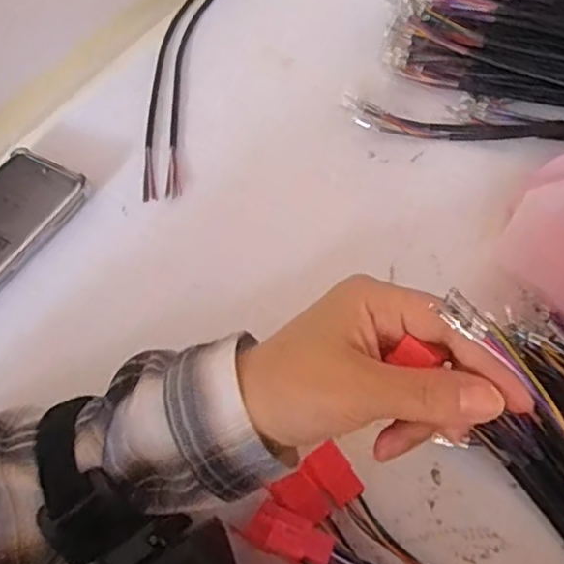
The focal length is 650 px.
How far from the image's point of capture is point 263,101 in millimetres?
505

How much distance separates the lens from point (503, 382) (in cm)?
24.7

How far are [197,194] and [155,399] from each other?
0.713 feet

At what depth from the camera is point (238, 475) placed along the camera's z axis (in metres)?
0.279

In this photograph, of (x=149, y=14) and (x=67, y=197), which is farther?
(x=149, y=14)

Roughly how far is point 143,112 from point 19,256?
0.151 meters

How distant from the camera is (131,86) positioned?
1.708ft

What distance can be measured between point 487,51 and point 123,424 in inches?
14.90

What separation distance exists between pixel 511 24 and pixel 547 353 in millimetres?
253

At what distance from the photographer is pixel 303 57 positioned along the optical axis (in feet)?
1.722

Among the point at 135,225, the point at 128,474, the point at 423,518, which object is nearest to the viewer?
the point at 128,474

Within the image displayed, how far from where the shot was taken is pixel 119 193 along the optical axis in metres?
0.466

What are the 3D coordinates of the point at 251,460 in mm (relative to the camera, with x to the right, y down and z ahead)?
(-13, 71, 272)

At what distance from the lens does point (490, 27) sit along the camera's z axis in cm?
47.9

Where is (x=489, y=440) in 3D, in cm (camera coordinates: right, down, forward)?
(11.0, 8.3, 35.8)

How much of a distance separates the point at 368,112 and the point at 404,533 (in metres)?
0.285

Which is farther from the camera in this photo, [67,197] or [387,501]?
[67,197]

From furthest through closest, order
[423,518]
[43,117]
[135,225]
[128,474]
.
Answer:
[43,117] > [135,225] > [423,518] > [128,474]

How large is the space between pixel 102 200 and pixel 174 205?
2.06 inches

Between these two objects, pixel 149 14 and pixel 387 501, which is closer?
pixel 387 501

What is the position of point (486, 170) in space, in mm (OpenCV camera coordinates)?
(143, -78, 456)

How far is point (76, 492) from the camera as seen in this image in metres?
0.288

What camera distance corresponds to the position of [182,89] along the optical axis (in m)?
0.522
